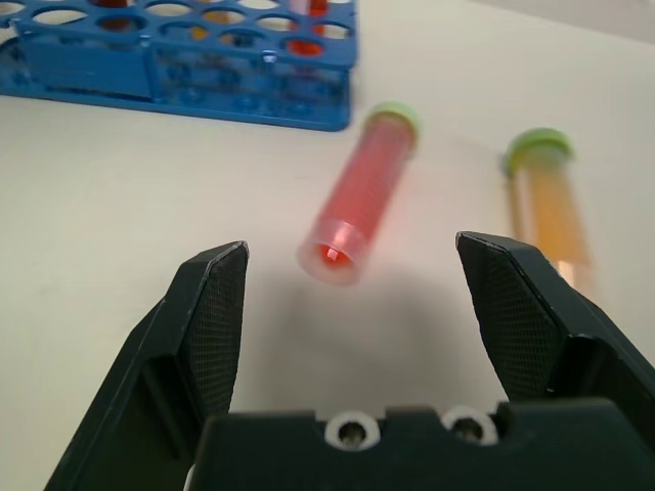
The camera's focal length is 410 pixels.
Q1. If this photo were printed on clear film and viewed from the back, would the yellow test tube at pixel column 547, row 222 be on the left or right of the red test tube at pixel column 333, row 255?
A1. left

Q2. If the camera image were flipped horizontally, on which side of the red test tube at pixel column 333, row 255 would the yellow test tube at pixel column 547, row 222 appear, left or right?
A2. left

